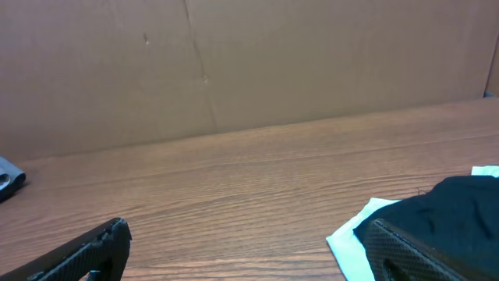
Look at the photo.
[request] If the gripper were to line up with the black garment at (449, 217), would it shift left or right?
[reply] Right, judging by the image.
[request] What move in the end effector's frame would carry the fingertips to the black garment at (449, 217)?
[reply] It's 9.3 in right, 5.3 in down and 6.3 in forward in the gripper's frame.
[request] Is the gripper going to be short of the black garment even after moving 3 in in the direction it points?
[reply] Yes.
